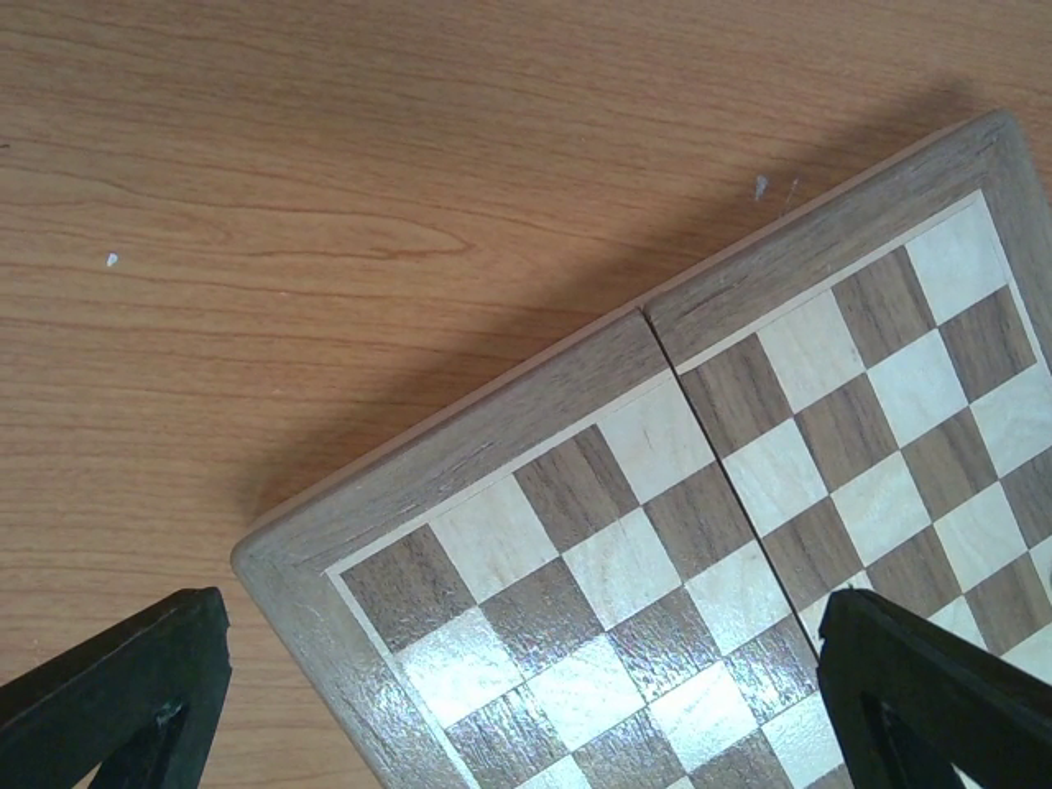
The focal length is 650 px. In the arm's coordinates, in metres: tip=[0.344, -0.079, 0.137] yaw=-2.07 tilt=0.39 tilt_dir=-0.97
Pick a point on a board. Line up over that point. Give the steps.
Board: at (567, 587)
Where the gripper would land: (464, 483)
Error right in the image ≈ 0.032 m
Error up in the image ≈ -0.035 m
Image right, in the arm's axes = (cos(yaw), sin(yaw)) = (cos(-2.07), sin(-2.07)) = (-0.479, -0.878)
Image up, in the arm's axes = (-sin(yaw), cos(yaw)) = (0.878, -0.479)
Move = error right × image right + error up × image up = 0.032 × (-0.479, -0.878) + (-0.035) × (0.878, -0.479) = (-0.046, -0.011) m
New position = tip + move = (0.344, -0.079) + (-0.046, -0.011) = (0.298, -0.090) m
Length of the move = √((-0.046)² + (-0.011)²) = 0.047 m
Lined up before the move (within 0.02 m)? 0.047 ≥ 0.02, so no
